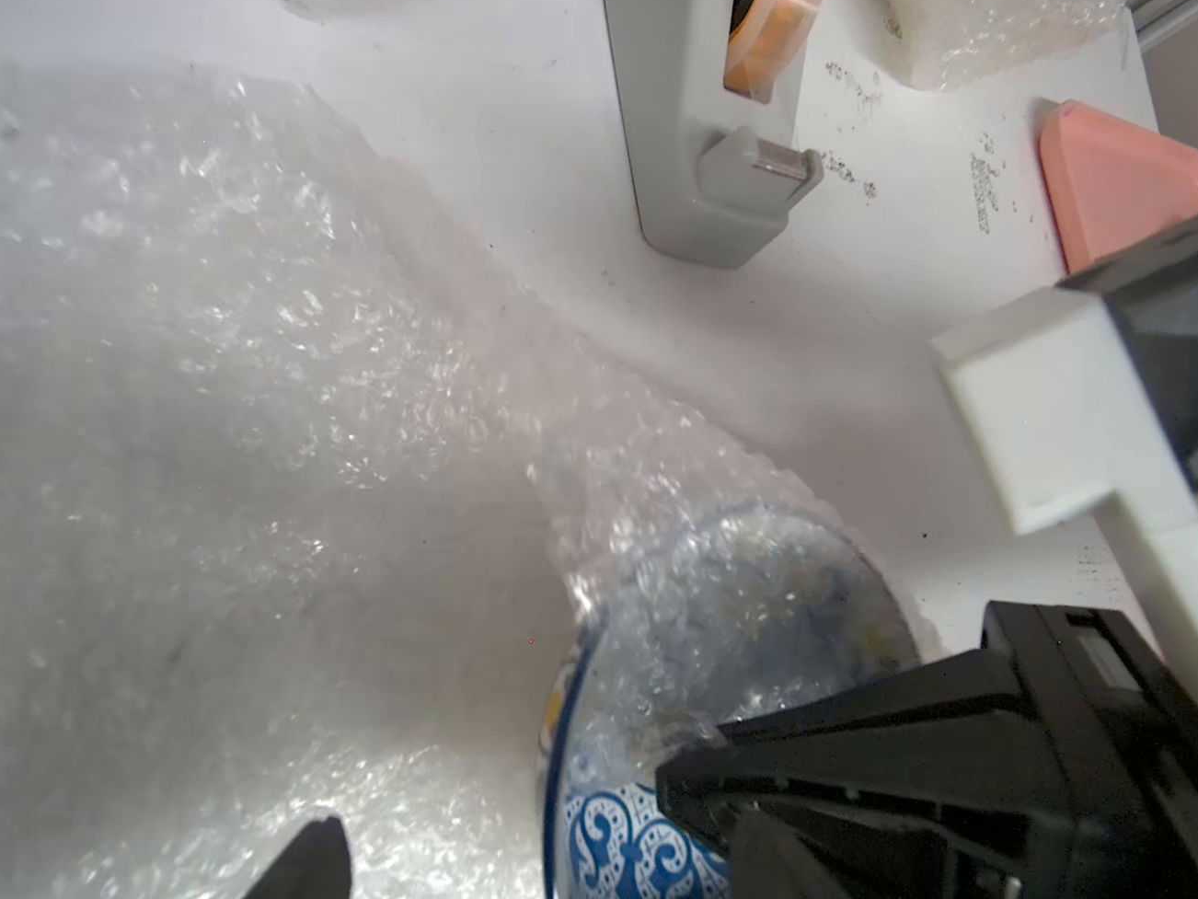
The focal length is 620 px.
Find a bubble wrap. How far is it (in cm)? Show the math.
Pixel: (986, 12)
Edges: (896, 23), (1115, 23)
Apparent size = 1115 − 896 = 219 px
Actual size ≈ 10.0 cm
Distance from the camera = focal length × actual size / apparent size = 620 × 10.0 / 219 = 28.3 cm
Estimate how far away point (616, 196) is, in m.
0.22
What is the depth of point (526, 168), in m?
0.20
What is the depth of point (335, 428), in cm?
16.1
